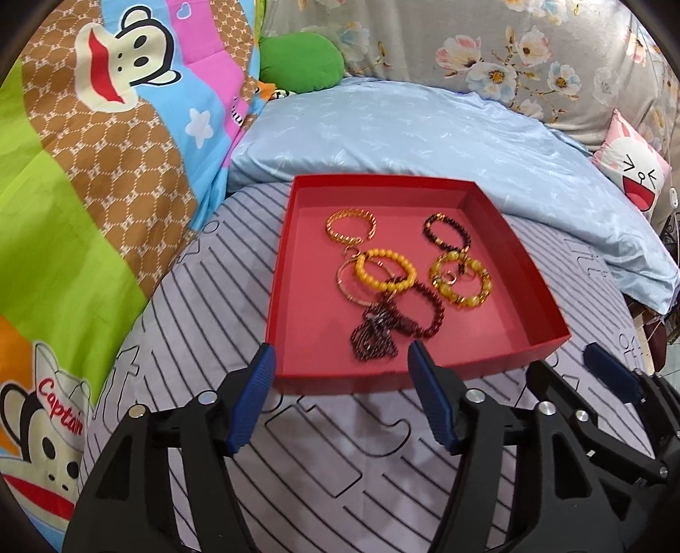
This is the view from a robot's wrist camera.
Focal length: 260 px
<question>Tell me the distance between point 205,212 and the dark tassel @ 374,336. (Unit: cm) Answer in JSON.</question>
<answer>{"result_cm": 30.3}</answer>
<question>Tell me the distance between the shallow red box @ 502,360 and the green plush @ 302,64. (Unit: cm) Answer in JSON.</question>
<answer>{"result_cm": 95.5}</answer>
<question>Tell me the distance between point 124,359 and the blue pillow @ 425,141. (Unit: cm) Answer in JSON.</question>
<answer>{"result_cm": 55.5}</answer>
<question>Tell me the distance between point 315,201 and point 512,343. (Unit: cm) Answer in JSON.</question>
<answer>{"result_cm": 27.6}</answer>
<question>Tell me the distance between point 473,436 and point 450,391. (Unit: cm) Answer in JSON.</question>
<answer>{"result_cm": 2.2}</answer>
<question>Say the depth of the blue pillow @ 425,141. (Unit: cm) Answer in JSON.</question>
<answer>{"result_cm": 42.3}</answer>
